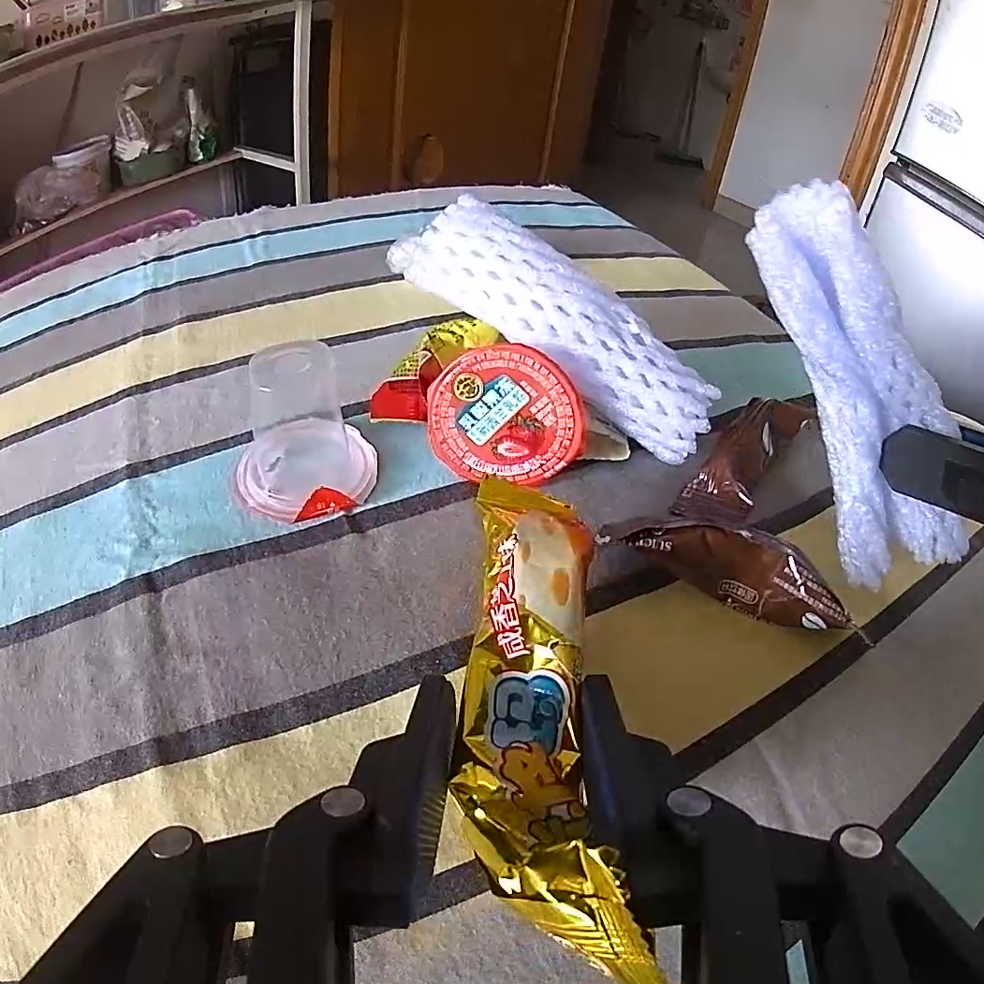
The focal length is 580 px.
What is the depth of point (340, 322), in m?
0.24
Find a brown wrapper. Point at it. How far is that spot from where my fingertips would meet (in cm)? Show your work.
Where the fingertips would meet: pixel (519, 693), depth ≈ 13.1 cm
Brown wrapper: pixel (751, 569), depth ≈ 15.3 cm
Ahead = object depth − fingertip depth = 15.3 − 13.1 = 2.2 cm
Right of the fingertips ≈ 6.6 cm
Down from the fingertips ≈ -2.7 cm
Straight-line distance = √(ahead² + right² + down²) = √(2.2² + 6.6² + (-2.7)²) = 7.5 cm
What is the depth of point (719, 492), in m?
0.18
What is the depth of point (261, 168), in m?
0.91
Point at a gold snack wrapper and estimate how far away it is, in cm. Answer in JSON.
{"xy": [517, 769], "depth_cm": 10.4}
